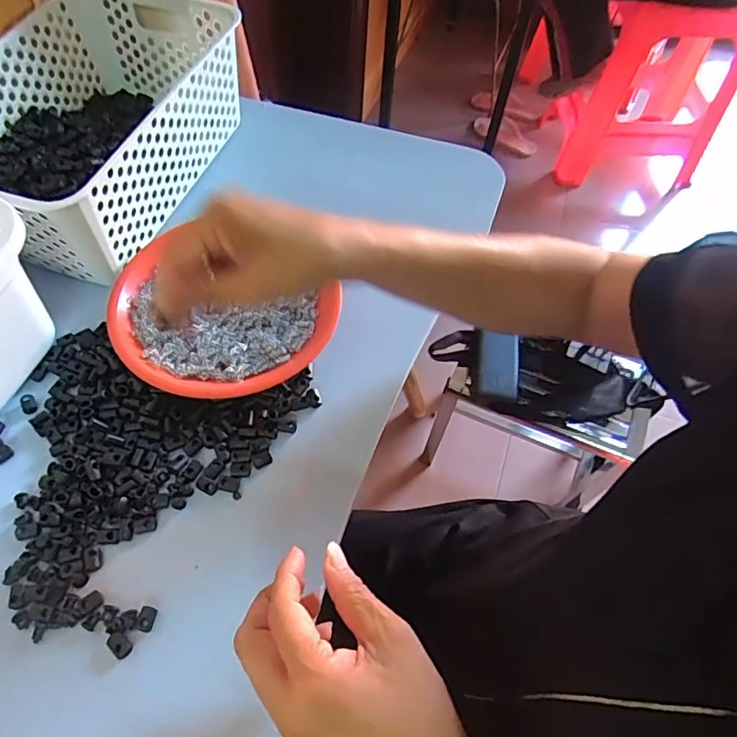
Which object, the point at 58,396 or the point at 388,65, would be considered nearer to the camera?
the point at 58,396

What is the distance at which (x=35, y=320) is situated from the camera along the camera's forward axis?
399mm

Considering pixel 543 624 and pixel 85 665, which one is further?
pixel 543 624

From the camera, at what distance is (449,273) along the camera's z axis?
356 millimetres

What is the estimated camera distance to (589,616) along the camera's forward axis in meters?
0.381

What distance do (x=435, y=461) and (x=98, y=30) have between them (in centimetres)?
89.3

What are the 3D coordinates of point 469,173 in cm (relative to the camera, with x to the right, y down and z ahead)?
(11.1, -22.0, 60.8)

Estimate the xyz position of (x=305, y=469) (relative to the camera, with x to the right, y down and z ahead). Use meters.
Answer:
(-0.049, 0.076, 0.389)

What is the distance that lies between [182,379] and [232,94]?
1.071ft

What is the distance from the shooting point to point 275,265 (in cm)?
29.3

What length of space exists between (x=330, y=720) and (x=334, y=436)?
0.675ft

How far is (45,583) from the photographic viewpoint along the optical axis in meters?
0.323

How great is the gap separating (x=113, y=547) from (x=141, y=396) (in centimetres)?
11.7

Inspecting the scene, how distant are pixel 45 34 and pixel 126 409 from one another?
1.340 feet

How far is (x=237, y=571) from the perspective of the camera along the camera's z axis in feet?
1.141

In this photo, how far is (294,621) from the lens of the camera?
0.252m

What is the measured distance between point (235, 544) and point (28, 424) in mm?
194

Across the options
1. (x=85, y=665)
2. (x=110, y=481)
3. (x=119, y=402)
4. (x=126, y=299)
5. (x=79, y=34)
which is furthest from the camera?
(x=79, y=34)

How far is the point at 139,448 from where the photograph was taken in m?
0.380

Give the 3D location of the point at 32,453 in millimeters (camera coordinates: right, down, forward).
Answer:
(-257, 65, 374)

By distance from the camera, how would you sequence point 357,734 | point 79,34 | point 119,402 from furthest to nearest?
point 79,34 > point 119,402 > point 357,734

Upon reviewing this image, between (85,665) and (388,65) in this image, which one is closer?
(85,665)

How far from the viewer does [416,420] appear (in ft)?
3.745
